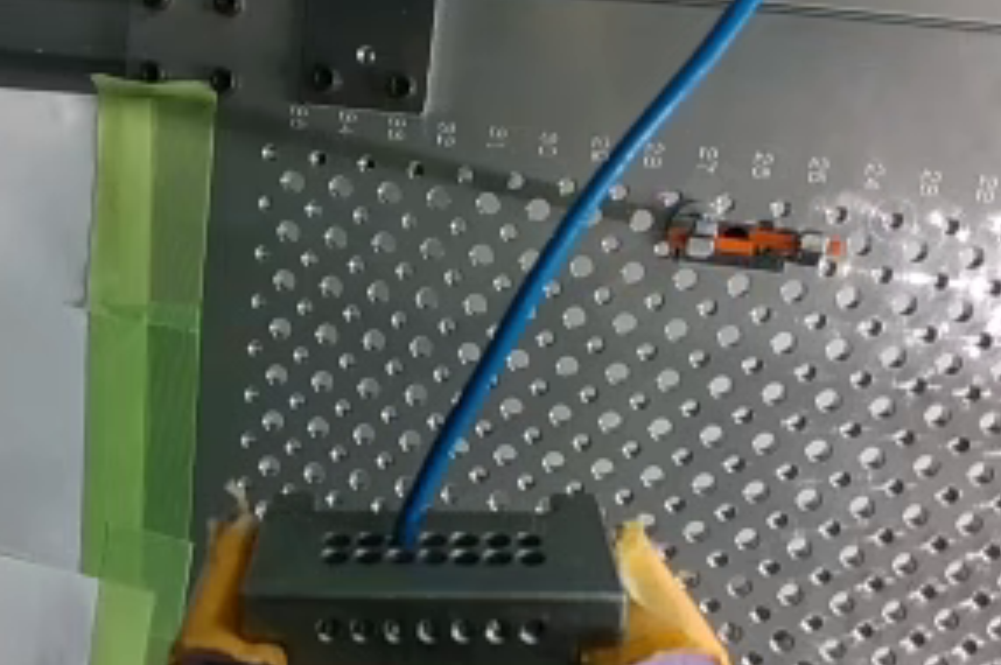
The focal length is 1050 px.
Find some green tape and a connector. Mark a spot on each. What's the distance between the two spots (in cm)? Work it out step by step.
Green tape: at (145, 313), depth ≈ 44.7 cm
Connector: at (754, 243), depth ≈ 25.1 cm
Offset across the image ≈ 19.6 cm
Depth offset = 44.7 − 25.1 = 19.6 cm
Straight-line distance = √(offset across the image² + depth offset²) = √(19.6² + 19.6²) = 27.7 cm
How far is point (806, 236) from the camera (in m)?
0.249
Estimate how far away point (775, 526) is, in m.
0.422
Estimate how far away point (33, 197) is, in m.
0.447
